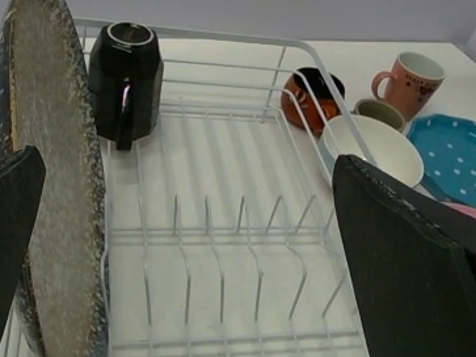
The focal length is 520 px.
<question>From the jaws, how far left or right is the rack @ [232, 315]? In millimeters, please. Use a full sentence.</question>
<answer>To be in line with the rack @ [232, 315], the fingertips should slide 28 mm to the right.</answer>
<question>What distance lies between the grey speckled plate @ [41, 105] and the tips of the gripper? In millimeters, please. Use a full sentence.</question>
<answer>From the end effector fingertips to the grey speckled plate @ [41, 105] it is 220 mm.</answer>
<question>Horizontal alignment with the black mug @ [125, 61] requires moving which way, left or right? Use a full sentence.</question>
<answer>From the hand's current position, the black mug @ [125, 61] is to the left.</answer>
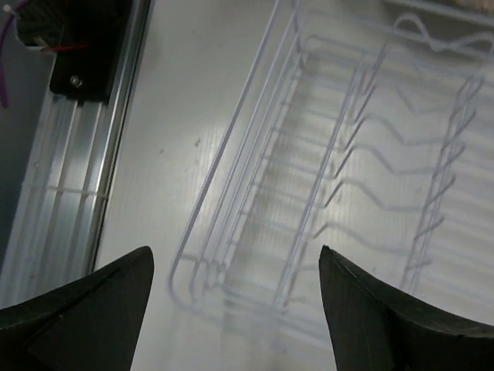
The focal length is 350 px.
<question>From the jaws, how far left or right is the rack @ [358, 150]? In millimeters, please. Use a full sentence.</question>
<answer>To be in line with the rack @ [358, 150], the fingertips should slide 119 mm to the right.</answer>
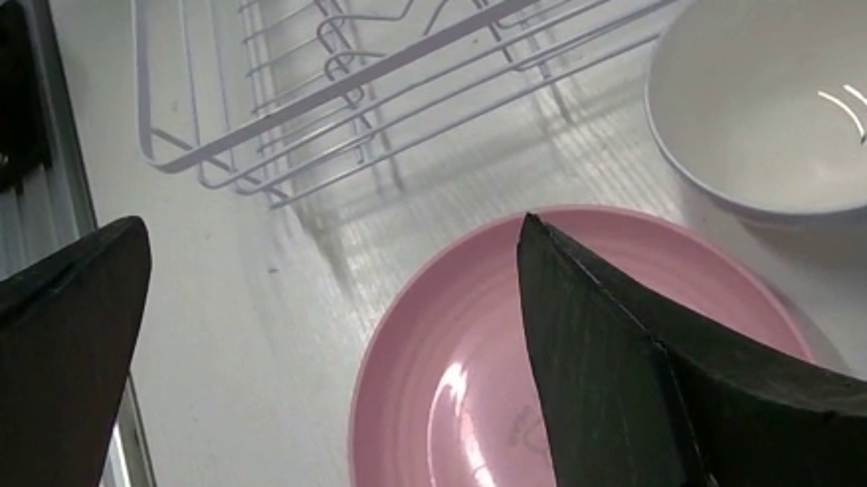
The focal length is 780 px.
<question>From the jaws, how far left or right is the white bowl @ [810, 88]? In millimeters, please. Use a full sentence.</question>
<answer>To be in line with the white bowl @ [810, 88], the fingertips should slide 204 mm to the right.</answer>
